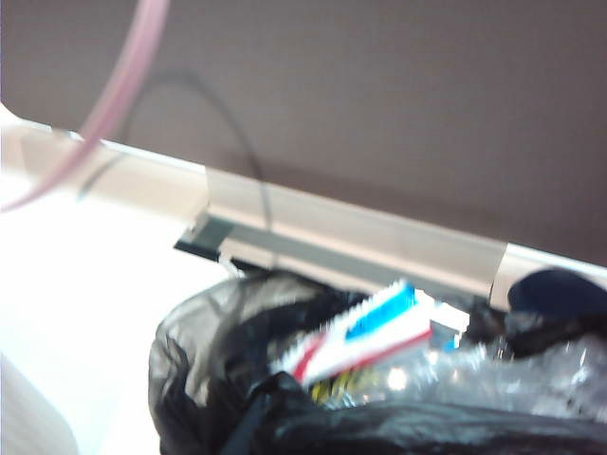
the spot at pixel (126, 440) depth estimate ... 38.7 centimetres
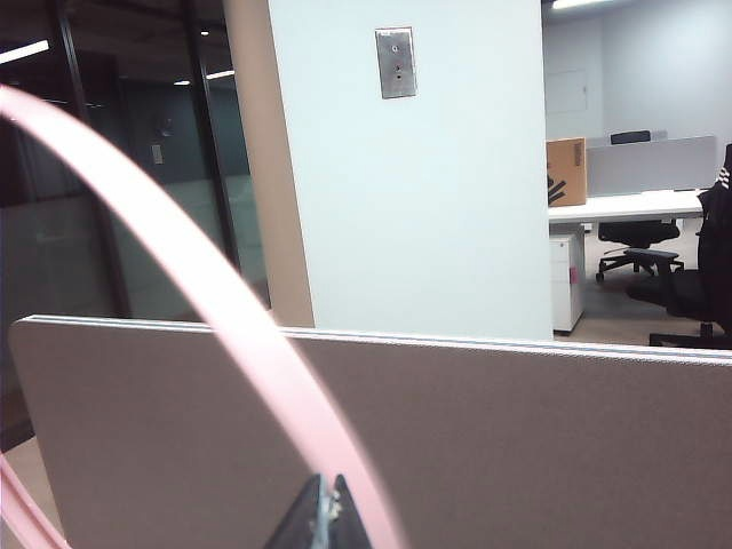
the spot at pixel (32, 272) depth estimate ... 272.7 centimetres
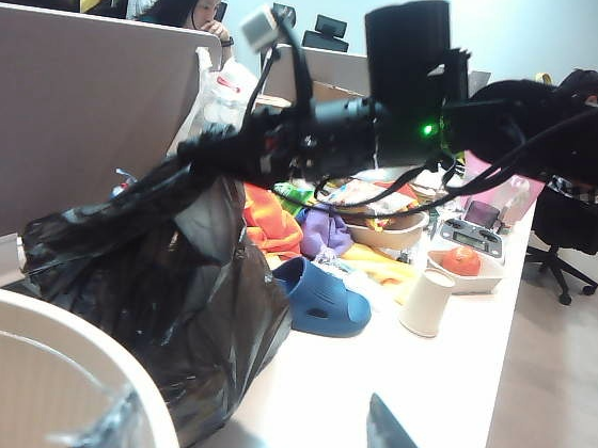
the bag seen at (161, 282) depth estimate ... 42.2 centimetres
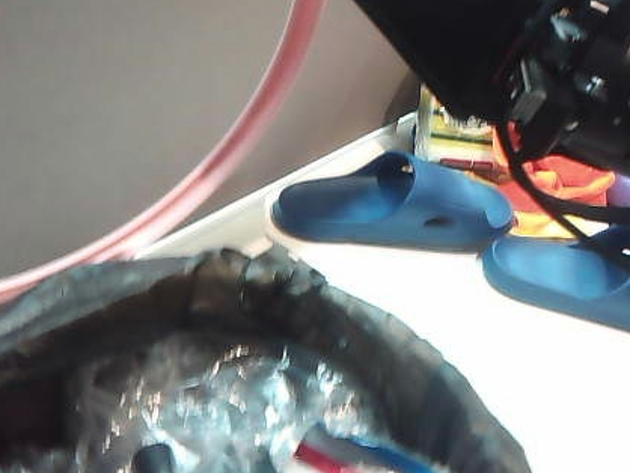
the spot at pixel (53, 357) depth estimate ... 27.8 centimetres
